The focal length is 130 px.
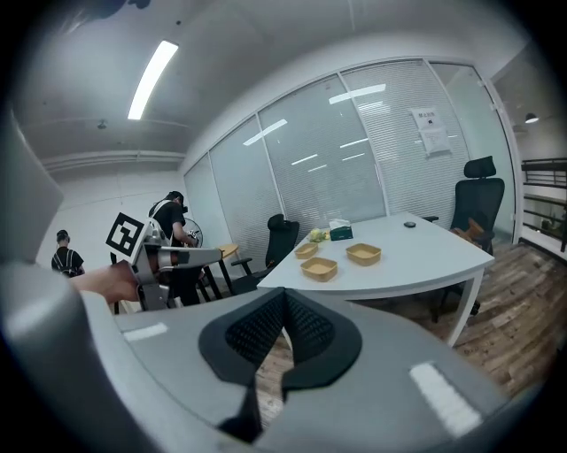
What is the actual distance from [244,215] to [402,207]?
191.1 centimetres

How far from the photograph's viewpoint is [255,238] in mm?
1910

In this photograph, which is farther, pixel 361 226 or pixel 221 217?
pixel 221 217

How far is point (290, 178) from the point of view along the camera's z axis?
146.9 centimetres

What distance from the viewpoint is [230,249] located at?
1660 mm

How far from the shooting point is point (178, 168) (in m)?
2.505

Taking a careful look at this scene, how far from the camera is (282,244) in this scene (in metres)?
1.407

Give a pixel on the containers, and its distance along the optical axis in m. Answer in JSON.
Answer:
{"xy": [321, 268], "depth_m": 0.599}

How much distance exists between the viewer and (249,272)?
58.53 inches

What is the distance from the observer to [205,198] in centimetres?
227.7

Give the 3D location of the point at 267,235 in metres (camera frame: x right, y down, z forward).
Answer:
(-0.249, 0.146, 1.799)

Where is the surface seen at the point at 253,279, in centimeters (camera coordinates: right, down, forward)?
(-32.2, 55.2, 128.8)

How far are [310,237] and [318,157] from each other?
0.853m

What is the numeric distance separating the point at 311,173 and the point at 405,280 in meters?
1.261

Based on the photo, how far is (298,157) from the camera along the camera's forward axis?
1369mm

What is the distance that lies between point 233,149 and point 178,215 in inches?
49.83

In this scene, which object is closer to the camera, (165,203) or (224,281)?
(165,203)

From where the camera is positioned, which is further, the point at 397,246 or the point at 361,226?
the point at 361,226
